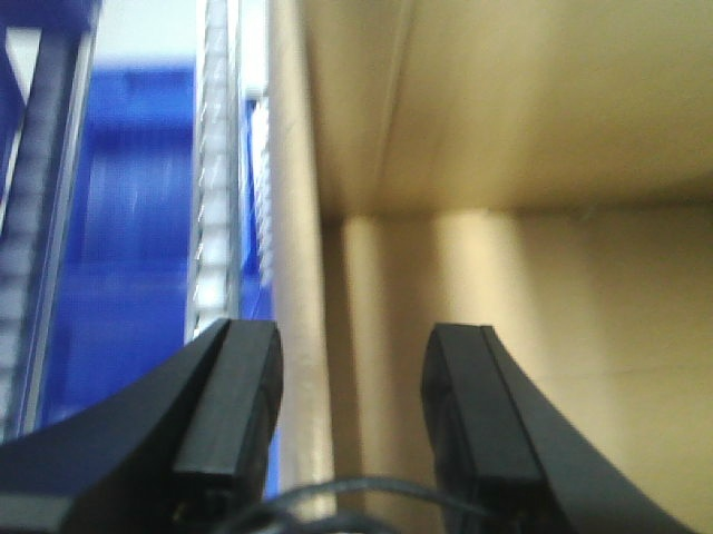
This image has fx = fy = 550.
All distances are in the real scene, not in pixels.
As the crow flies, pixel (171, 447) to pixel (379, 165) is 25.4cm.
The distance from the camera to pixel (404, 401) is 33.3cm.
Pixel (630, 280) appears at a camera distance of 37.8cm.
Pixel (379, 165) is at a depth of 32.0cm.
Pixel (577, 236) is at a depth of 39.1cm.
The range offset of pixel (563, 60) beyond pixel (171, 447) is 18.2cm.
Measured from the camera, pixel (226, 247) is 43.5cm away.
